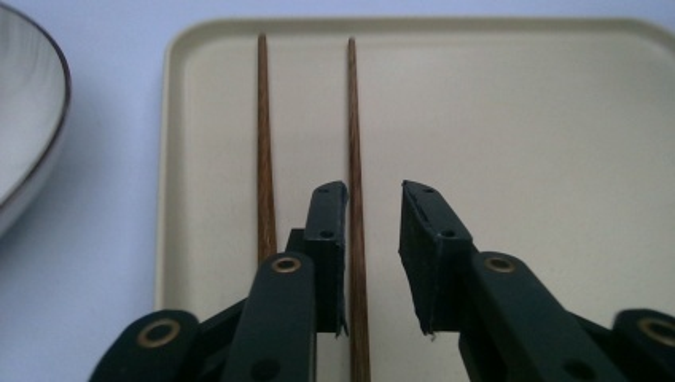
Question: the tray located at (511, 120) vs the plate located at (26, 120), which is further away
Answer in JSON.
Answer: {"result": "tray"}

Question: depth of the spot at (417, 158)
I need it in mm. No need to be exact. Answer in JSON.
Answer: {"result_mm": 173}

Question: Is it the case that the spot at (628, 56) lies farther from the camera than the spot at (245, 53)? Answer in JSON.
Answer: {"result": true}

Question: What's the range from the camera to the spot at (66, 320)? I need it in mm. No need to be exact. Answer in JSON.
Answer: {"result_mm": 112}

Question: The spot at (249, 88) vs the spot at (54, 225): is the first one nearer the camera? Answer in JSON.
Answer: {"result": false}

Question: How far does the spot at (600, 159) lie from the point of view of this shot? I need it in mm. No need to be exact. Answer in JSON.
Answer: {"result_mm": 191}

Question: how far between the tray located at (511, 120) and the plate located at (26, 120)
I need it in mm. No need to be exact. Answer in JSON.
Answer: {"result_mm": 239}

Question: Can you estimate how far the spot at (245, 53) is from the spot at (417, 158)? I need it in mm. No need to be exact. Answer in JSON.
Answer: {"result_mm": 117}

